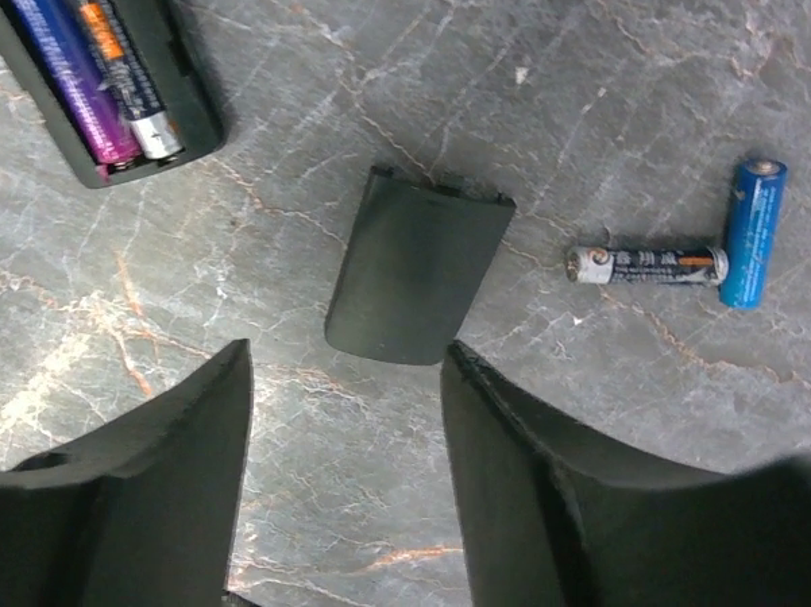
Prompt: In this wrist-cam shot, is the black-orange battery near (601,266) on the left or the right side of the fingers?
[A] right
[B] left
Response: A

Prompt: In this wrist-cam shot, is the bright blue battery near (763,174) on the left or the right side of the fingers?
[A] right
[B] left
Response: A

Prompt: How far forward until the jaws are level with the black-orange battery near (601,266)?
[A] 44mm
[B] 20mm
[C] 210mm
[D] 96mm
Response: B

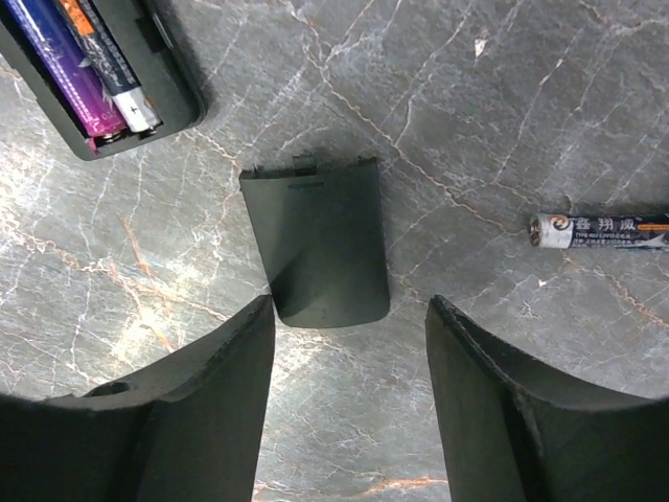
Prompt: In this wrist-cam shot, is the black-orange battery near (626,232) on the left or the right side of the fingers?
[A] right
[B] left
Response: A

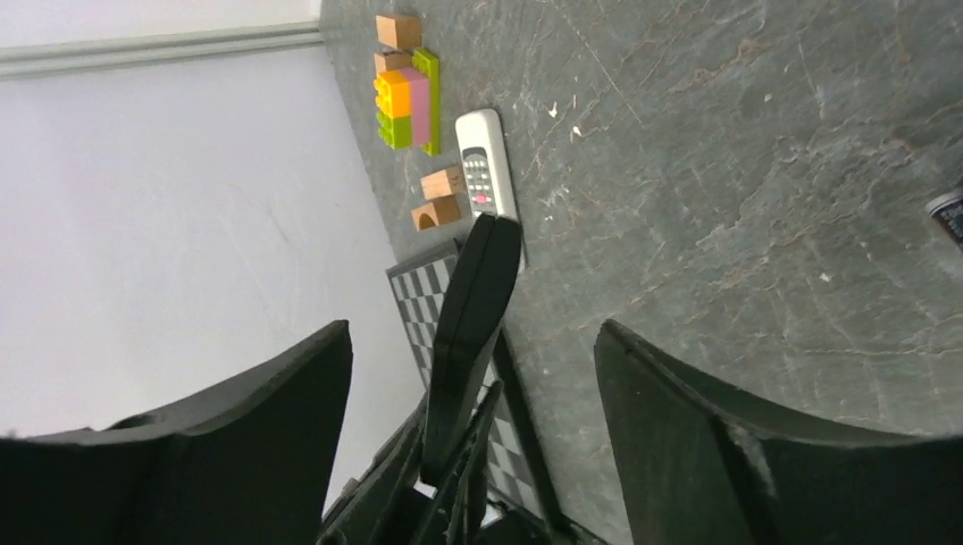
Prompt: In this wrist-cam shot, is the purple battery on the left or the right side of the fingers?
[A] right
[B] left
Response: A

